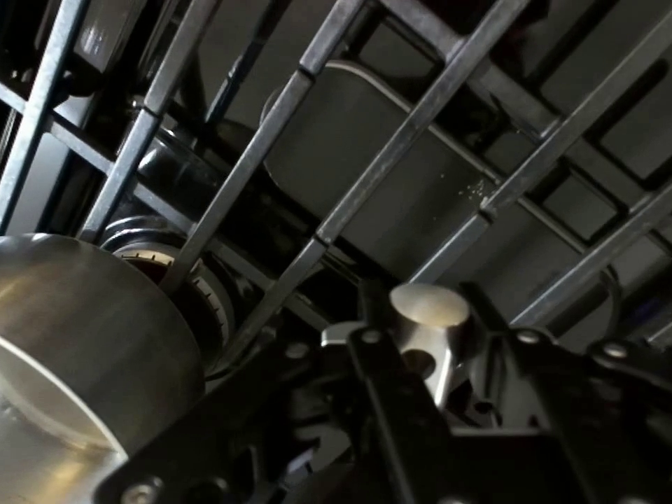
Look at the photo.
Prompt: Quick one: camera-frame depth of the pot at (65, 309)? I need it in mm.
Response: 222 mm

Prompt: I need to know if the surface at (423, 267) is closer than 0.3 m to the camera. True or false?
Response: true

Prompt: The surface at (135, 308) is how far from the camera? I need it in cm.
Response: 25.4 cm

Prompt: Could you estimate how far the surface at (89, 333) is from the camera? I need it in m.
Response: 0.220 m

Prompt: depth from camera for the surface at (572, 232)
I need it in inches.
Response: 10.2 in

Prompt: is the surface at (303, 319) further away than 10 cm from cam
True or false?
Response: true

